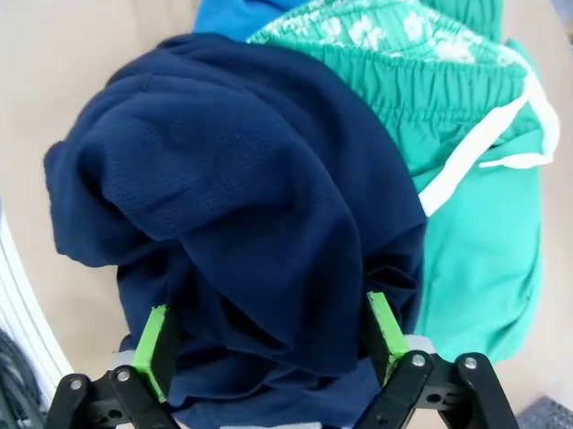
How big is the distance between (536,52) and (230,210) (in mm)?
341

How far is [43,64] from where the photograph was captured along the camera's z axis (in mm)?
195

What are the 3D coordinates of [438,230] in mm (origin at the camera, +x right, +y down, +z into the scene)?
(87, 9, 177)

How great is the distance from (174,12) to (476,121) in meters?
0.218

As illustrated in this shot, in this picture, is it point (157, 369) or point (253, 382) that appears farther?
point (253, 382)

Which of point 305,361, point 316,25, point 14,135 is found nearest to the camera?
point 305,361

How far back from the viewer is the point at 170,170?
10.1cm

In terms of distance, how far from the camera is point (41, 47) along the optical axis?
19.2 cm

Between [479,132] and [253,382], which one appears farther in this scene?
[479,132]

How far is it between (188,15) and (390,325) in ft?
0.772

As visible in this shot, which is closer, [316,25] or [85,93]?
[316,25]

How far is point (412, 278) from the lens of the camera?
0.146m

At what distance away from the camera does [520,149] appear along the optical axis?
169 mm

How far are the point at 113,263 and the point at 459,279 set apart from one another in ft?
0.613

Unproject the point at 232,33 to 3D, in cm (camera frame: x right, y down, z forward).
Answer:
(-3.5, -11.6, 18.8)

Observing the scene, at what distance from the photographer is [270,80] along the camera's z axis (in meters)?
0.138

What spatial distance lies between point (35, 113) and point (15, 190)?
0.209 feet

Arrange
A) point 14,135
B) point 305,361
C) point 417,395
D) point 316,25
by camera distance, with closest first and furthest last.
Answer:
point 417,395 → point 305,361 → point 316,25 → point 14,135

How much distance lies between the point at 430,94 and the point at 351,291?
115 mm

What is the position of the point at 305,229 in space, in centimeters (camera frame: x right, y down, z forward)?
(0.6, 0.5, 10.9)

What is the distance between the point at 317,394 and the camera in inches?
5.68

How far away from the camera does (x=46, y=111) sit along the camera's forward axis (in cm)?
20.0

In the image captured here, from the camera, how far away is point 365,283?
142 mm
